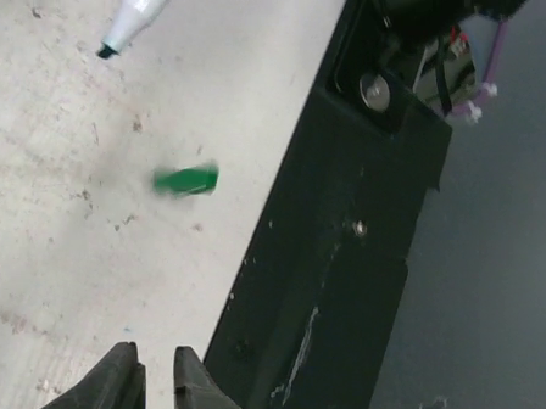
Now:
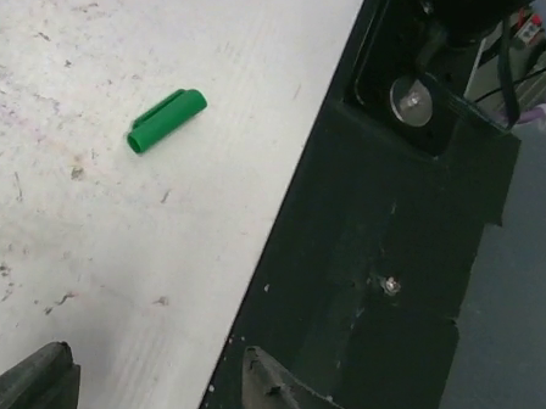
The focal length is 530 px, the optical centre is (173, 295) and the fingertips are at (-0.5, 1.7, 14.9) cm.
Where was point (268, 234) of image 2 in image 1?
[272, 184]
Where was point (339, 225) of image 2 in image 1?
[322, 181]
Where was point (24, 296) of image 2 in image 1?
[100, 215]
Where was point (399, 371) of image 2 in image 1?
[365, 294]
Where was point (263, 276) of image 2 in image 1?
[269, 215]
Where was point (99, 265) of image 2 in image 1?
[153, 197]
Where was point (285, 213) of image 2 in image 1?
[284, 169]
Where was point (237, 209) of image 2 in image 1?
[250, 163]
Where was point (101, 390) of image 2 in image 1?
[155, 289]
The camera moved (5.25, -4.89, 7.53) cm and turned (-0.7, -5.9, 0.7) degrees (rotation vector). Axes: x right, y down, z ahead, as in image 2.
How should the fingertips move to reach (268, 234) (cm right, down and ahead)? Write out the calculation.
Same point in image 1: (272, 184)
Lens distortion: small
With the camera's turn undone = (272, 184) rotated by (0.7, 5.9, -0.7) degrees = (329, 173)
Parallax in x = 329 − 268 = 61 px
Pixels from centre = 329 − 173 = 156 px
Depth = (focal length × move right − pixels from centre × move ahead) / parallax = (530 × 5.25 − 156 × 7.53) / 61 = (2782.5 − 1174.68) / 61 = 1607.82 / 61 = 26.4 cm
Right of the camera = (x − centre x) × depth / focal length = (268 − 173) × 26.4 / 530 = 4.7 cm
Down from the camera = (y − centre y) × depth / focal length = (234 − 295) × 26.4 / 530 = -3.0 cm
From the fingertips = (right, down, depth) − fingertips = (4.7, -3.0, 26.4) − (-0.5, 1.7, 14.9) = (5.2, -4.7, 11.5) cm
If I closed now, would that point be between the fingertips? no
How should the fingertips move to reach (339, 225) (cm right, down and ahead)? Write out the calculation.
Same point in image 1: (322, 181)
Lens distortion: small
With the camera's turn undone = (322, 181) rotated by (0.7, 5.9, -0.7) degrees = (382, 168)
Parallax in y = 168 − 225 = -57 px
Pixels from centre = 168 − 295 = -127 px
Depth = (focal length × move down − pixels from centre × move ahead) / parallax = (530 × (-4.89) − (-127) × 7.53) / (-57) = (-2591.7 − (-956.31)) / (-57) = -1635.39 / (-57) = 28.7 cm
Right of the camera = (x − centre x) × depth / focal length = (339 − 173) × 28.7 / 530 = 9.0 cm
Down from the camera = (y − centre y) × depth / focal length = (225 − 295) × 28.7 / 530 = -3.8 cm
From the fingertips = (right, down, depth) − fingertips = (9.0, -3.8, 28.7) − (-0.5, 1.7, 14.9) = (9.5, -5.5, 13.8) cm
If I closed now, would that point be between the fingertips? no
